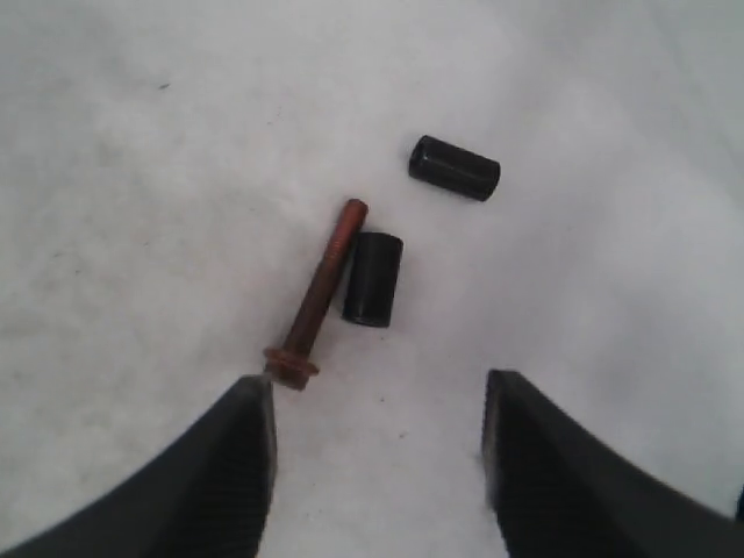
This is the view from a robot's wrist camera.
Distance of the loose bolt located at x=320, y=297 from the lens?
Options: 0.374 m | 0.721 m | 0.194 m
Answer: 0.194 m
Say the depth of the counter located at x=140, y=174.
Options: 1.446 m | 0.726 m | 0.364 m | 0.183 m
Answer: 0.183 m
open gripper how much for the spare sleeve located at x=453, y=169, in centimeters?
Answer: 1.5 cm
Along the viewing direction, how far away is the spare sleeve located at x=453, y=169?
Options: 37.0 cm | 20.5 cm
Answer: 20.5 cm
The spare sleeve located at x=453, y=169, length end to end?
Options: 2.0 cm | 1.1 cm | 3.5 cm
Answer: 3.5 cm
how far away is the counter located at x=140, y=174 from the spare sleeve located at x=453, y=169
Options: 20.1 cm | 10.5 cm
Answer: 10.5 cm
